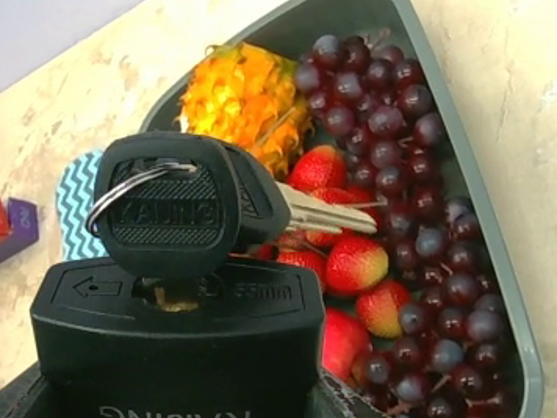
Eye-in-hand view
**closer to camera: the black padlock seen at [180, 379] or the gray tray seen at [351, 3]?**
the black padlock

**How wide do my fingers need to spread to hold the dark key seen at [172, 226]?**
2.6 cm

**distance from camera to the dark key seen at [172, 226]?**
11.3 cm

